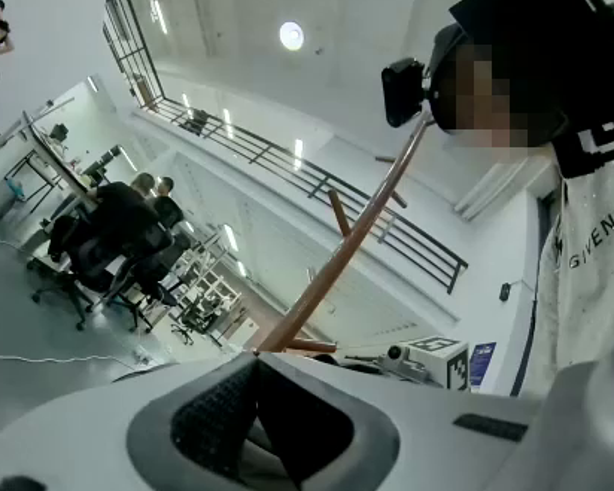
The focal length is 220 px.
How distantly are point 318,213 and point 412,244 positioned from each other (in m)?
1.787

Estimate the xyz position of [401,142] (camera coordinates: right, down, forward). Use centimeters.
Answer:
(223.7, -233.4, 491.6)

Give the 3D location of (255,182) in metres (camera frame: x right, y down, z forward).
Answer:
(-0.882, -1.130, 3.815)

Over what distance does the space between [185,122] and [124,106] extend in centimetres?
189.3

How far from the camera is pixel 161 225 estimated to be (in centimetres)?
142.6

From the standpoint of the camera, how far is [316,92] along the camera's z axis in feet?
16.308

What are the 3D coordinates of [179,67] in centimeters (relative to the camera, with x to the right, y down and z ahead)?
(-407.0, -627.4, 570.3)

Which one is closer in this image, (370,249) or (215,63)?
(370,249)

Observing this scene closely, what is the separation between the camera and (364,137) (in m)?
5.274

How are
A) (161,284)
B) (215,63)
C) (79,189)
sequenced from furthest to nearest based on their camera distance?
(215,63) → (161,284) → (79,189)

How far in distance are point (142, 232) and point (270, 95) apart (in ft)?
19.142

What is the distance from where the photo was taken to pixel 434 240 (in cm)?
402.5

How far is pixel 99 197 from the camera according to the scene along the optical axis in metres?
1.279

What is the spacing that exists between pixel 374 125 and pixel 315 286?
5.616 m

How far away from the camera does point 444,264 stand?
3.830 meters

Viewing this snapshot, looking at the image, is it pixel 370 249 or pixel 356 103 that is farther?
pixel 356 103

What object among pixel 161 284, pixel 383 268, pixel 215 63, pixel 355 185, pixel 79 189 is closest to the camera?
pixel 79 189

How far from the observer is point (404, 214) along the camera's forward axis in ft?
14.029

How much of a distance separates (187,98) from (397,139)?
636.6cm

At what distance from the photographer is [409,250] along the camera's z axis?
3.897m

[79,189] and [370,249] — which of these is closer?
[79,189]

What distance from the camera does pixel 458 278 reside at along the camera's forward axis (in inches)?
150.75

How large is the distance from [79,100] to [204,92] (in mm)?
3607
